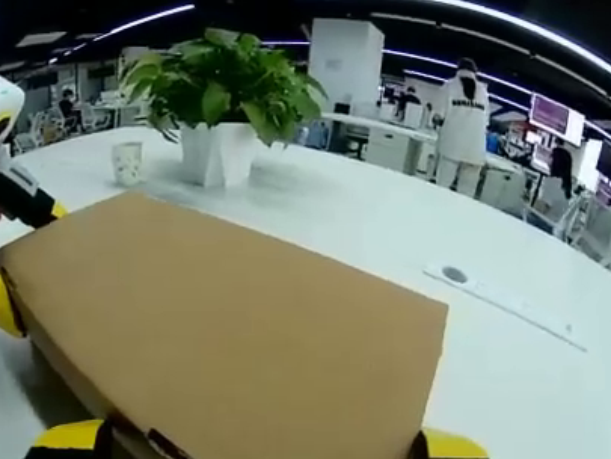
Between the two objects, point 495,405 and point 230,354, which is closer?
point 230,354

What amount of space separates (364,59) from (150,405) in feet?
18.432

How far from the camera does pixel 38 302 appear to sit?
0.374 ft

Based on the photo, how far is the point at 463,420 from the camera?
196mm

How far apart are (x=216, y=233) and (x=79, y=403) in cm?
15.9

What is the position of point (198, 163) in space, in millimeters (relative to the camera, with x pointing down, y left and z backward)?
(-131, 201, -581)

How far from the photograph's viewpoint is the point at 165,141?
3.468ft

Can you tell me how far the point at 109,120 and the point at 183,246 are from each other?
607.3cm

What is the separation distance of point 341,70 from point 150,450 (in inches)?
221.77

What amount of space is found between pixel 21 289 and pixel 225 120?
46.5 centimetres

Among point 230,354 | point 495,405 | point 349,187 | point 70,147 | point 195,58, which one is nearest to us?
point 230,354

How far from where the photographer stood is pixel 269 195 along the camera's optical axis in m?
0.584

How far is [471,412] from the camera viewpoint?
204mm

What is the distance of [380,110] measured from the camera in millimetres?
5078

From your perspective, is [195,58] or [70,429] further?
[195,58]

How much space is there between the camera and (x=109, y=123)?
187.48 inches

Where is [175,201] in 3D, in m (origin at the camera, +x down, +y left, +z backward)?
(-0.052, 0.218, -0.511)

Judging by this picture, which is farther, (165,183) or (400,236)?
(165,183)

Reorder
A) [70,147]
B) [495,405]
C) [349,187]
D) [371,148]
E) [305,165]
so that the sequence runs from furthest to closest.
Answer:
[371,148]
[70,147]
[305,165]
[349,187]
[495,405]

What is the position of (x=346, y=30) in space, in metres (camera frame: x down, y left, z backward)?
(-3.409, -0.810, -4.659)

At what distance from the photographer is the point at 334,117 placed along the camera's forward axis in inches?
134.01

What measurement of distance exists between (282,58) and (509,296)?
21.27 inches

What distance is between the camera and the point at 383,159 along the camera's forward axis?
301.9 centimetres
